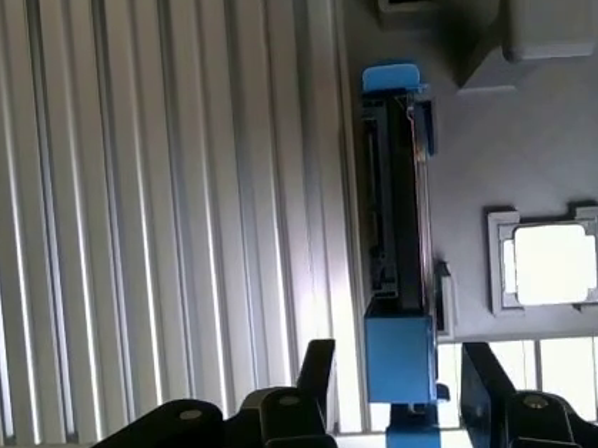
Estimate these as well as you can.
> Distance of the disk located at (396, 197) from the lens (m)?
0.161
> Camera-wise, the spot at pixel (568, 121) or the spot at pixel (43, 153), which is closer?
spot at pixel (568, 121)
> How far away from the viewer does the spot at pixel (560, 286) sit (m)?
0.288
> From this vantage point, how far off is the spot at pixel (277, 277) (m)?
0.335
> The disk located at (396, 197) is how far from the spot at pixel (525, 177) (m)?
0.167
